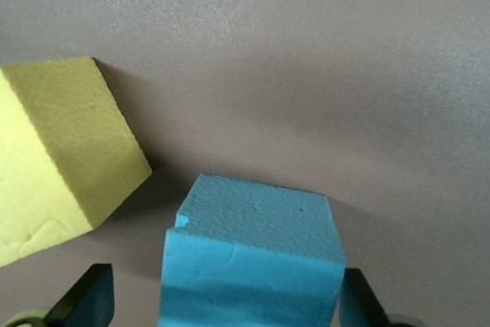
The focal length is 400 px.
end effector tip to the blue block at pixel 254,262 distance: 4.4cm
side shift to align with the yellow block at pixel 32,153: left 6.0cm
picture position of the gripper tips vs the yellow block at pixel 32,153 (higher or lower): lower
